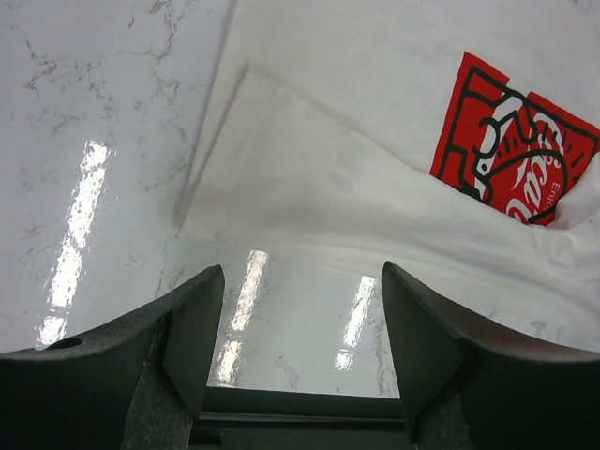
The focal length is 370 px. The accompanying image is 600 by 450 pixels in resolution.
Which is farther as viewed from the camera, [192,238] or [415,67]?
[415,67]

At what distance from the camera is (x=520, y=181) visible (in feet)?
1.37

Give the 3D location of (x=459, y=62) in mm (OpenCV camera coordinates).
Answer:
(153, -163, 360)

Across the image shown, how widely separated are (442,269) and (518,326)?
0.16m

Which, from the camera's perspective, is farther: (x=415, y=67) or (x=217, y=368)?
(x=415, y=67)

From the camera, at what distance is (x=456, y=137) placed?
14.65 inches

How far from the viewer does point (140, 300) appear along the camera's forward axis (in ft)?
0.92

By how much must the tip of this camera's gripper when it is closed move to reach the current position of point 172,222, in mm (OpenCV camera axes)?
(-100, -22, 132)

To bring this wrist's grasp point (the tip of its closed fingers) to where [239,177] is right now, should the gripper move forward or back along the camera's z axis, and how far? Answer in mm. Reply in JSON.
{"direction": "forward", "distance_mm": 146}

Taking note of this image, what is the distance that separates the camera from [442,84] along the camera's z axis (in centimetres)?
35.6

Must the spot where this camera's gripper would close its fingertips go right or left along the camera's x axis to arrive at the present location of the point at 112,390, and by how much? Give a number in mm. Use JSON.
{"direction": "left", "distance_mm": 32}

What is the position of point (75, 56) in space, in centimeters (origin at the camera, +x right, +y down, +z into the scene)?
(-15.3, -11.3, 24.1)

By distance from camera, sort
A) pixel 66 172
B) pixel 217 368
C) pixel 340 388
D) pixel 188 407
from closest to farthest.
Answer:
pixel 188 407, pixel 66 172, pixel 217 368, pixel 340 388

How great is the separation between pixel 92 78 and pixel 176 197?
0.10 m

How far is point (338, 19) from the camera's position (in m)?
0.31

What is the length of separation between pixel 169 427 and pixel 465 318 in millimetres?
77

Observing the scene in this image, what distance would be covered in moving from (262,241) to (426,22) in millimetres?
253

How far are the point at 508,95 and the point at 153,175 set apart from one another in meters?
0.37

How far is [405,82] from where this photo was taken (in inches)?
13.38

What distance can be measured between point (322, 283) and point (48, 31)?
275 millimetres

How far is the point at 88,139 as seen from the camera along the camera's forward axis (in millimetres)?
251

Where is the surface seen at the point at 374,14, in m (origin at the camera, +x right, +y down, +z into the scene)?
(0.060, -0.185, 0.318)

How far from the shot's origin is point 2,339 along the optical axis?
250 millimetres

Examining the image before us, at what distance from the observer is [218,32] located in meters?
0.27

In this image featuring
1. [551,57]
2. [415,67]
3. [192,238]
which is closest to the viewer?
[192,238]

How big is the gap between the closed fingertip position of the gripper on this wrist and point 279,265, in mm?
173

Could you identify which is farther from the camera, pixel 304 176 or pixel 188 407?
pixel 304 176
